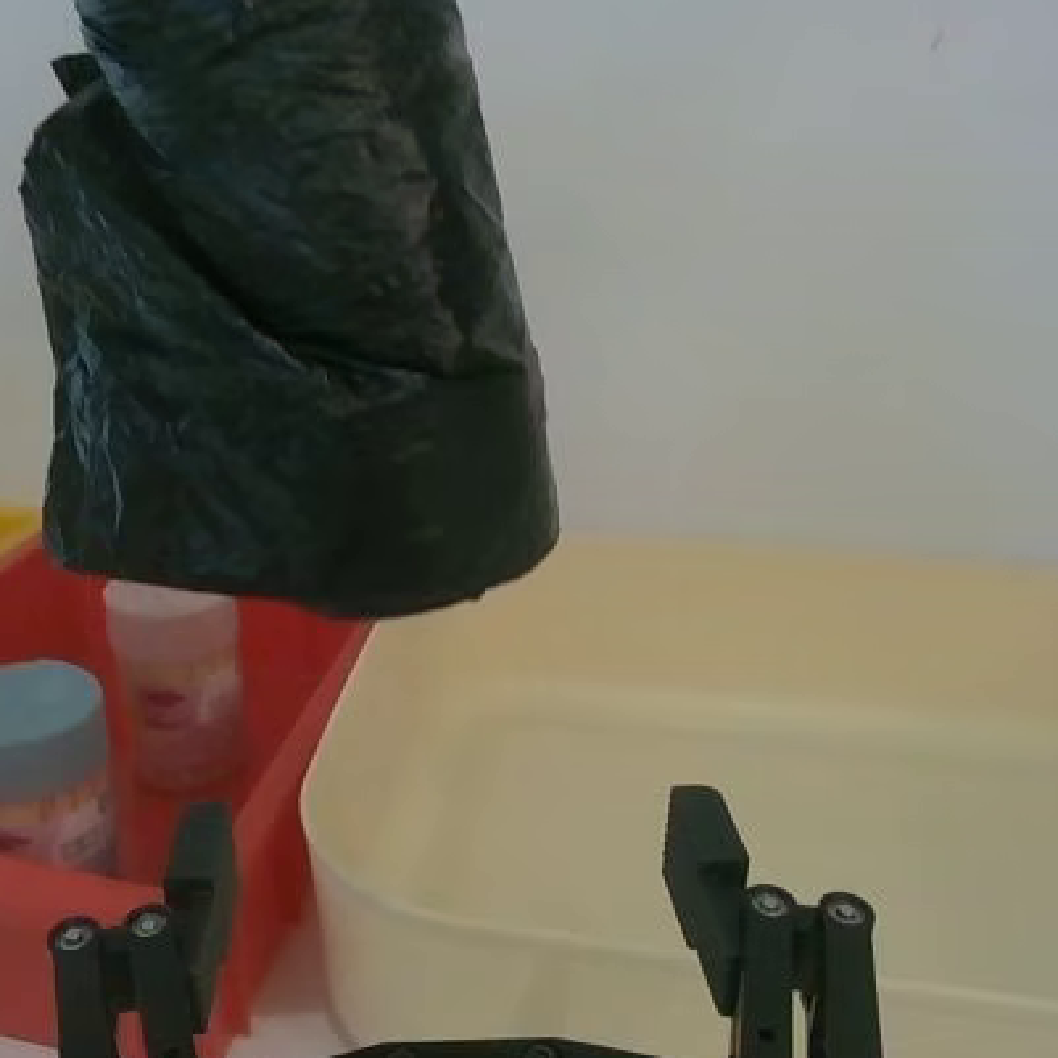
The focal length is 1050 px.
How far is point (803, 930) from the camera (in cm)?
14.2
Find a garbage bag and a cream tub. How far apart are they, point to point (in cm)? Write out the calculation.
Garbage bag: pixel (299, 304), depth ~ 11.6 cm
Cream tub: pixel (824, 832), depth ~ 39.9 cm
Gap across the image ~ 21.4 cm
Depth gap = 39.9 - 11.6 = 28.3 cm
Straight-line distance = sqrt(gap across the image**2 + depth gap**2) = sqrt(21.4**2 + 28.3**2) = 35.5 cm
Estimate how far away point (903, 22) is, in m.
0.417
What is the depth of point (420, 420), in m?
0.117
